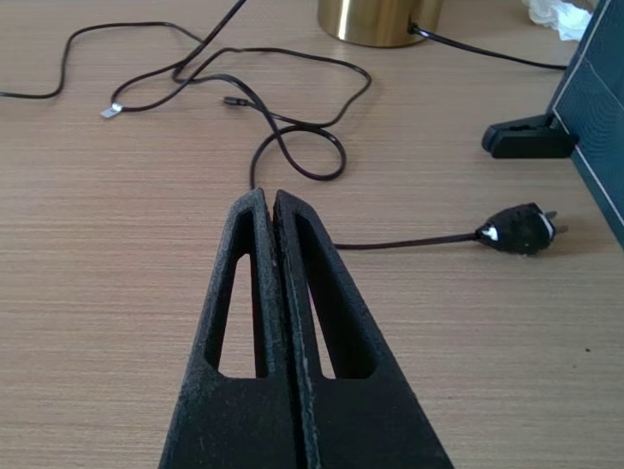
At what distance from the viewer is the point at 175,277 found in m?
0.344

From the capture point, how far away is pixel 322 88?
1.631 feet

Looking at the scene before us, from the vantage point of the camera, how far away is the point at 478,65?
0.540 meters

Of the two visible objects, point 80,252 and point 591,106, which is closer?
point 80,252

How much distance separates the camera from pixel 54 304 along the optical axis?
32.0 cm

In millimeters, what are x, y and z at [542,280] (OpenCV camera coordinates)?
(145, 30, 380)

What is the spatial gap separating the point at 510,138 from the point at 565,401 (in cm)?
20.2

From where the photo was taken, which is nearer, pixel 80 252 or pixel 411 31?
pixel 80 252

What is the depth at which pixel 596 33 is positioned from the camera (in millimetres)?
432

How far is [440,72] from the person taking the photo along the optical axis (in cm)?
52.7

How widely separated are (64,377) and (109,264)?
0.081 m

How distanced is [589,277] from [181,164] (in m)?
0.291

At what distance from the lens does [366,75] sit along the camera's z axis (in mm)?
515

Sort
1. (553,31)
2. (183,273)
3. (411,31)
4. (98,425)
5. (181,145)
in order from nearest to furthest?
(98,425) < (183,273) < (181,145) < (411,31) < (553,31)

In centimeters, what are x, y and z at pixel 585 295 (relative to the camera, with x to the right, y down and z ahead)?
(16.9, 3.8, 37.7)

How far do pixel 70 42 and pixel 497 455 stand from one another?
1.644 feet

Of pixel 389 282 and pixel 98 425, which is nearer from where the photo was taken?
pixel 98 425

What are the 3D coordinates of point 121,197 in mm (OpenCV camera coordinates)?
(-139, -27, 386)

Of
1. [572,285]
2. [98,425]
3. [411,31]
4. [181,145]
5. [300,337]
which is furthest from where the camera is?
[411,31]

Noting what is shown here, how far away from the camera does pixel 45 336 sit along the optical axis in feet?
1.003

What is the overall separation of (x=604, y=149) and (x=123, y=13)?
0.465 meters

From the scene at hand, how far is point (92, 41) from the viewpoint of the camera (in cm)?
52.4

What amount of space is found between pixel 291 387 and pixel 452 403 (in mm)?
254
